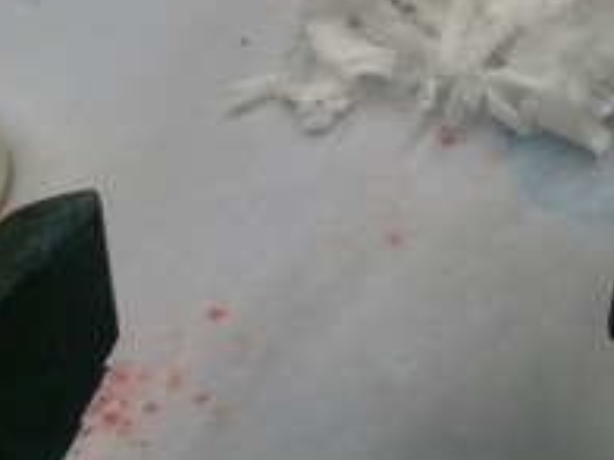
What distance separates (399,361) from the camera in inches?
5.43

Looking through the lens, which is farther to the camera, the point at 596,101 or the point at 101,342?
the point at 596,101

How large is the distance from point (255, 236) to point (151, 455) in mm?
58

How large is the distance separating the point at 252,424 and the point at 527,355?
0.06 m

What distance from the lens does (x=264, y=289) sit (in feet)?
0.53

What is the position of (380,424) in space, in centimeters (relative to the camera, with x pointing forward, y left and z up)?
(13.2, -1.5, -3.8)

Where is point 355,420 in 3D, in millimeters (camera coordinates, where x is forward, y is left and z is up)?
(134, -10, -38)

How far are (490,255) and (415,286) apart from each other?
0.02 m

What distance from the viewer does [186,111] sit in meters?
0.21

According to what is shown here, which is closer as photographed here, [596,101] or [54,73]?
[596,101]

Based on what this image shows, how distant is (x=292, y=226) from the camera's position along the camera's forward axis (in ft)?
0.55

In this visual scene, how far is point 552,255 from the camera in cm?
13.8

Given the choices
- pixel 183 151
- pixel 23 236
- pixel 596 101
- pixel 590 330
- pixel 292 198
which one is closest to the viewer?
pixel 23 236

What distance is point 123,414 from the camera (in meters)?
0.16

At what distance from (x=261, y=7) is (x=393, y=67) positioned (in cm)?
6.3

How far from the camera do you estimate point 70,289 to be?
9.4 cm

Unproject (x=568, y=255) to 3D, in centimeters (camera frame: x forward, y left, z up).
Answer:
(13.7, -5.3, -0.5)

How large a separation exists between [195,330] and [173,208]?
4.1cm

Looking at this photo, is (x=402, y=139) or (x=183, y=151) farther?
(x=183, y=151)

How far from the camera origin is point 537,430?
0.12 meters

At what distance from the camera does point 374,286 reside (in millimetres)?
150

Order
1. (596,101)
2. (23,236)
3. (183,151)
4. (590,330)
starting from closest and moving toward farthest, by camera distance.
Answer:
(23,236), (590,330), (596,101), (183,151)

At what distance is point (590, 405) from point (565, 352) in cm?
1.1
